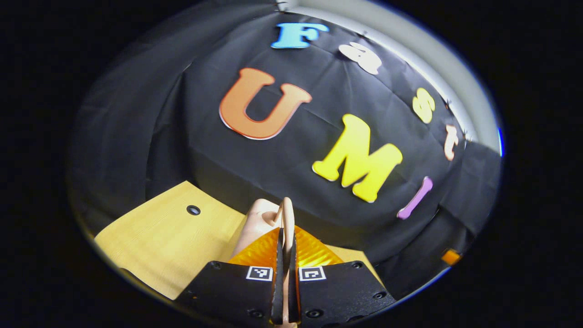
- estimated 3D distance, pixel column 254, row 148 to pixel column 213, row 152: 152 millimeters
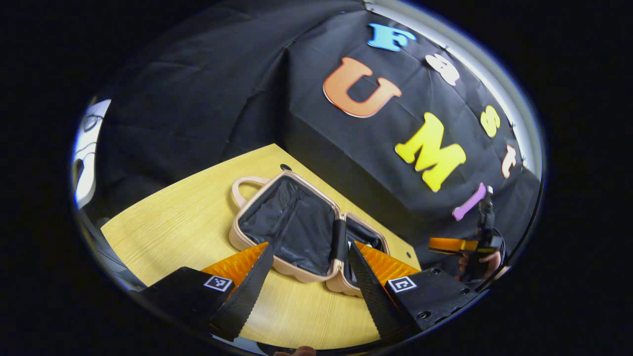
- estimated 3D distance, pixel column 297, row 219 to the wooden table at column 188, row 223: 204 millimeters
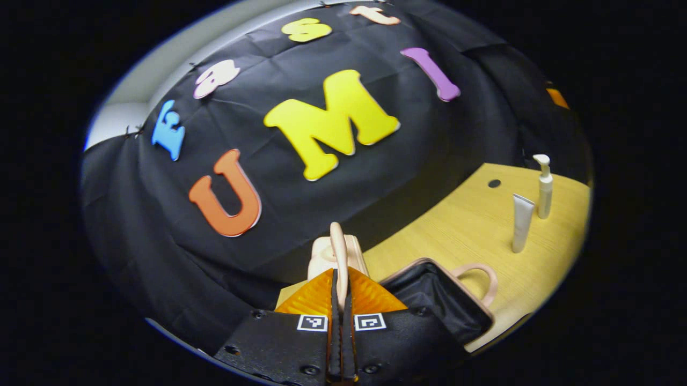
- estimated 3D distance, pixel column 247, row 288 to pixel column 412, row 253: 586 millimeters
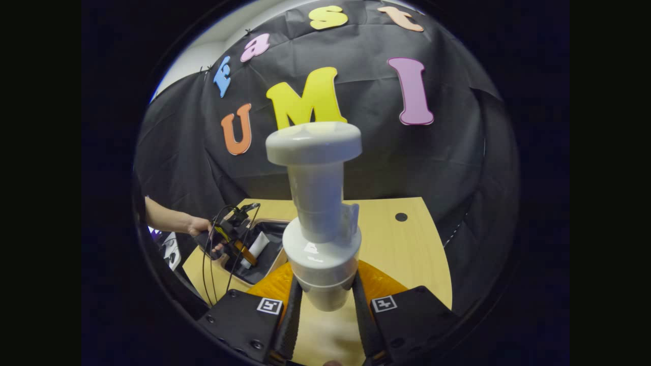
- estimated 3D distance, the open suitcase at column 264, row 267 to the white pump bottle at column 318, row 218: 602 millimeters
